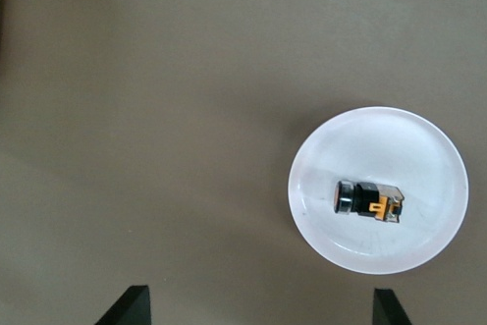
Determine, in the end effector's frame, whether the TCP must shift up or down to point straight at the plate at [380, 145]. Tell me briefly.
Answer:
It's up.
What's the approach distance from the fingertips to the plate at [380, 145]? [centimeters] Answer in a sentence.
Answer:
The remaining forward travel before the fingers are even with the plate at [380, 145] is 24.0cm.
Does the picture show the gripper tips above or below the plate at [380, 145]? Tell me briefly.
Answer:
The gripper tips appear below the plate at [380, 145] in the picture.
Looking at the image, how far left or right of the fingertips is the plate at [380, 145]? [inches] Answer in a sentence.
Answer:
The side-to-side move that centers the gripper on the plate at [380, 145] is 4.2in to the right.
